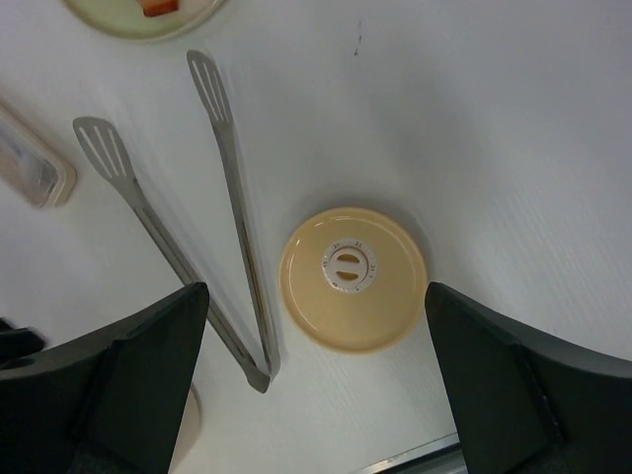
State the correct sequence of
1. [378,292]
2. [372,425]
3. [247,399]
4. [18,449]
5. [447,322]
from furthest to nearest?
1. [247,399]
2. [372,425]
3. [378,292]
4. [447,322]
5. [18,449]

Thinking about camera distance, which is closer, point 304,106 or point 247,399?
point 304,106

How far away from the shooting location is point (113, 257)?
35.9 cm

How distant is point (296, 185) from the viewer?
0.306 metres

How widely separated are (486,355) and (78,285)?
392mm

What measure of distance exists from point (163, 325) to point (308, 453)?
284 mm

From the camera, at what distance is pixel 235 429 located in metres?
0.353

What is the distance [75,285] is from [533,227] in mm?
406

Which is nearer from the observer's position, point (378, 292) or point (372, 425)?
point (378, 292)

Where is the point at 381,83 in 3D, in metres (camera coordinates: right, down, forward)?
(0.045, -0.115, 0.280)

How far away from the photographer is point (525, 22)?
253 millimetres

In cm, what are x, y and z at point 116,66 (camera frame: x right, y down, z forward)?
(-17.6, -15.1, 33.0)

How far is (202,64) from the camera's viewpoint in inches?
12.25

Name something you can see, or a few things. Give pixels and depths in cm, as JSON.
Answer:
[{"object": "tan lid", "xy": [353, 279], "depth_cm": 29.6}]

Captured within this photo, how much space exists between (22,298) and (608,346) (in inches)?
20.64

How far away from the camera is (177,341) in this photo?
0.388ft

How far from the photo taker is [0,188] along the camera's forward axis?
37.9 cm

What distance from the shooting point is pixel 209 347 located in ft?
1.138
